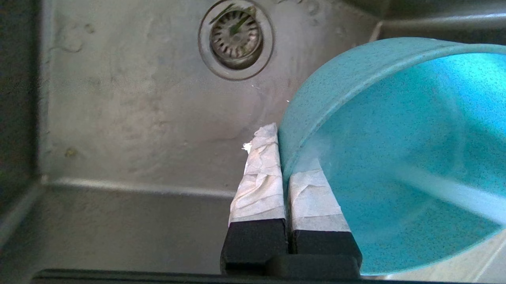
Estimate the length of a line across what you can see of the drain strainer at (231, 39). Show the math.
True size ≈ 10.8 cm
Endpoints: (199, 39), (272, 39)
Size in pixels = 272 - 199 = 73 px
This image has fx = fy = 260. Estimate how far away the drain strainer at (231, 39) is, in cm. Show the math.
Depth = focal length * true size / size in pixels = 260 * 10.8 / 73 = 38.5 cm
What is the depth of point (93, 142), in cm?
35.9
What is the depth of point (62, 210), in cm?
33.8
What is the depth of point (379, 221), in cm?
15.0
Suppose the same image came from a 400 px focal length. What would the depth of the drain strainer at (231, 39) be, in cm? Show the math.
Depth = focal length * true size / size in pixels = 400 * 10.8 / 73 = 59.2 cm
